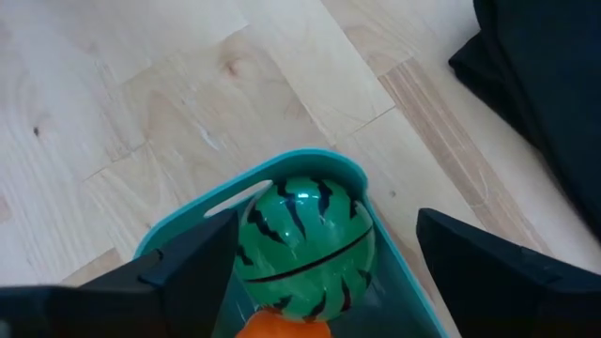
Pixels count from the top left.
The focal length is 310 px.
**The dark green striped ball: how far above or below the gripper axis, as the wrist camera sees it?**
0.3 cm down

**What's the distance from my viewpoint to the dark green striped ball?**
around 10.3 cm

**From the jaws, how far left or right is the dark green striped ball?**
0.9 cm left

